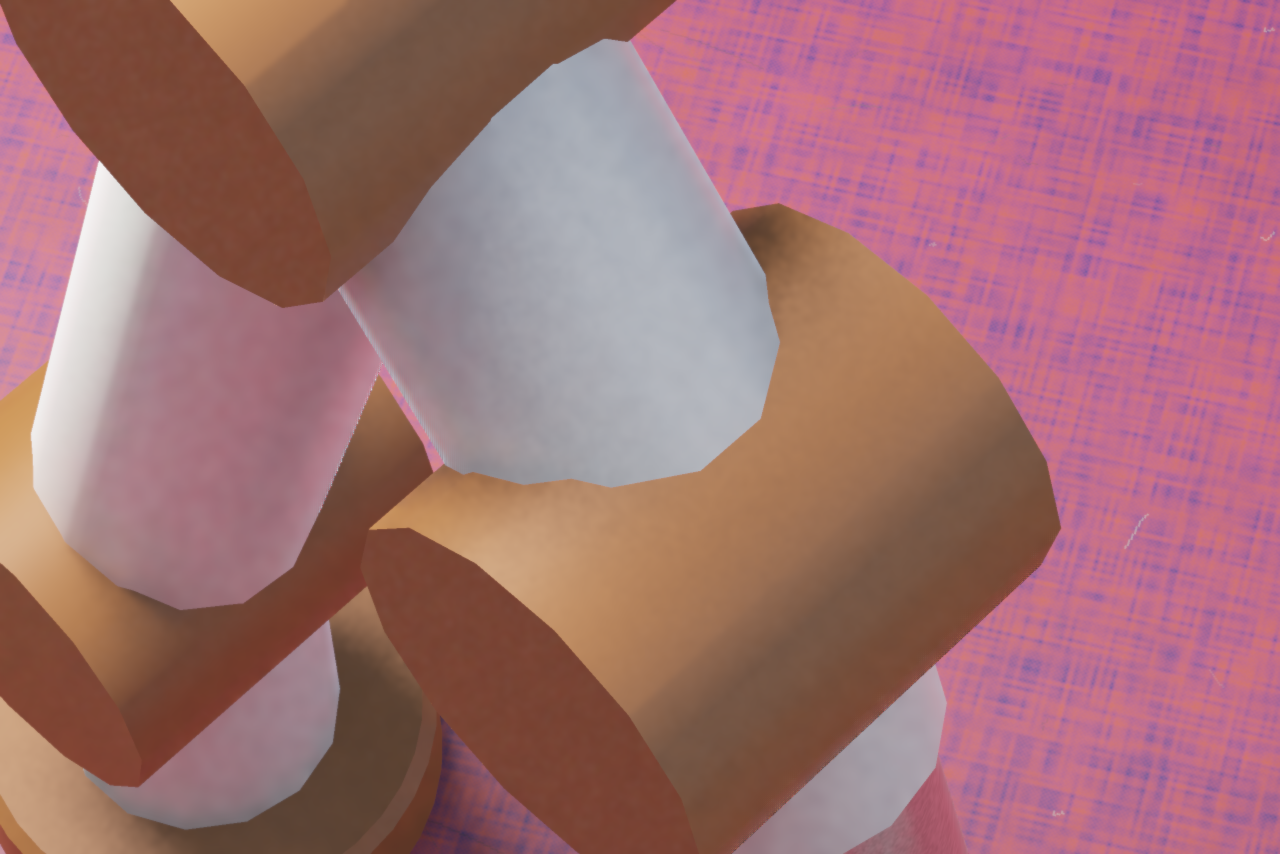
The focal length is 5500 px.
distance from camera to pixel [336, 237] = 112.4 cm
more distant of pixel [449, 339] / pixel [459, 762] = pixel [459, 762]
range pixel [579, 634] to pixel [80, 212] = 64.7 cm
distance from pixel [681, 452] to pixel [459, 762] = 50.7 cm
farther from lens, pixel [191, 357] or pixel [80, 212] = pixel [80, 212]
camera-to-pixel [681, 452] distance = 117.2 cm
pixel [579, 634] z-depth = 115.7 cm
dist pixel [336, 237] to pixel [191, 357] = 18.5 cm
